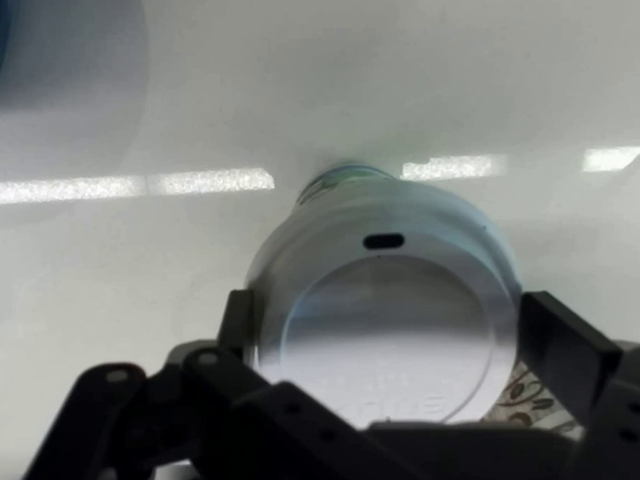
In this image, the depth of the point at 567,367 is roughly 13.8 centimeters.
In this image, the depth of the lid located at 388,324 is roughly 15.2 centimeters.
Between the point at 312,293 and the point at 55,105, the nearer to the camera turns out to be the point at 312,293.
